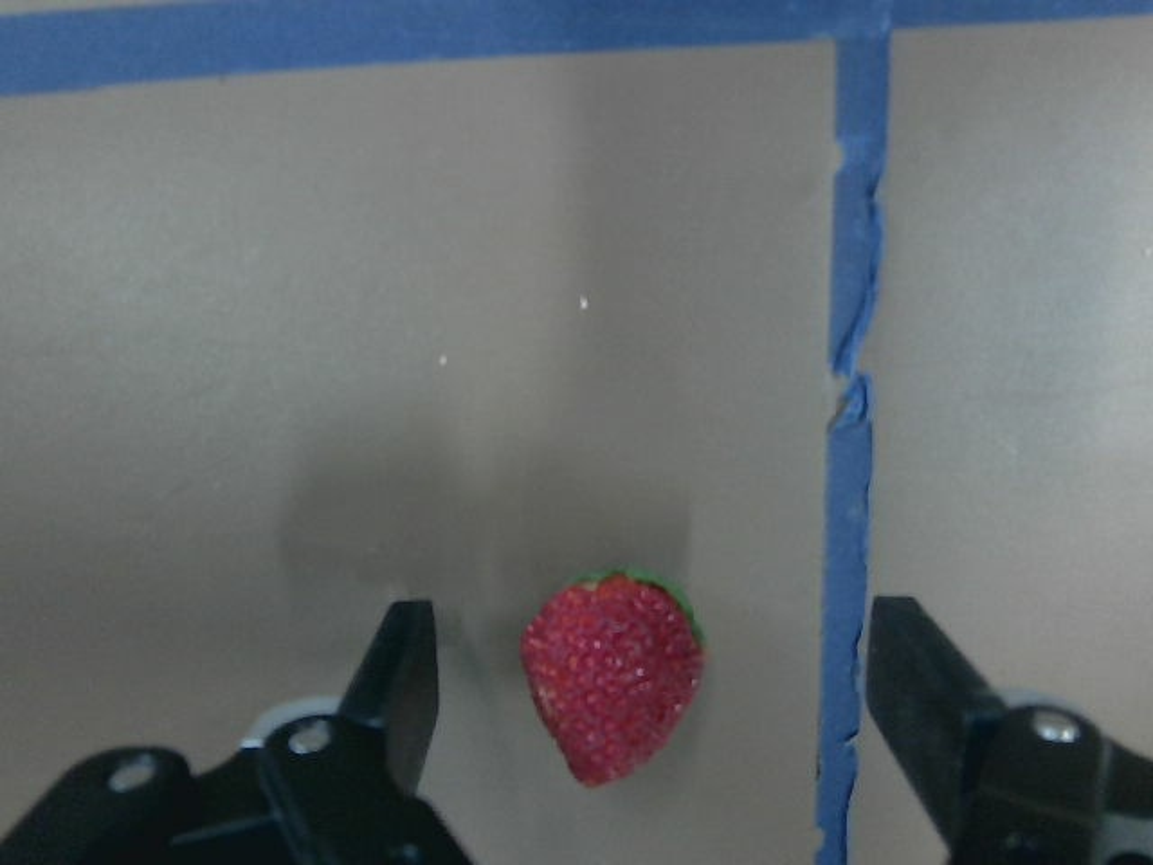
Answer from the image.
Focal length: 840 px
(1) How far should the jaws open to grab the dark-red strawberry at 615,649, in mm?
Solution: 32 mm
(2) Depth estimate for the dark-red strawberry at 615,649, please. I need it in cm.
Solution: 14.2 cm
